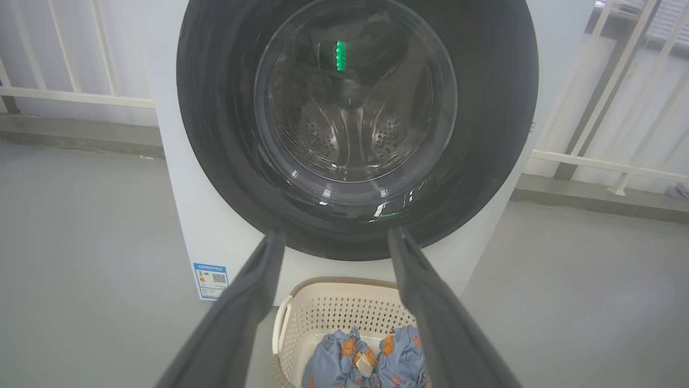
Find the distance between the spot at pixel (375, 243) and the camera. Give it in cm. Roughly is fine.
Approx. 47 cm
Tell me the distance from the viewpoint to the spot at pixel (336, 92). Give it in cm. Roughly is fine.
Approx. 42 cm
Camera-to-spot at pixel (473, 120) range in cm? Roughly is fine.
Approx. 37 cm
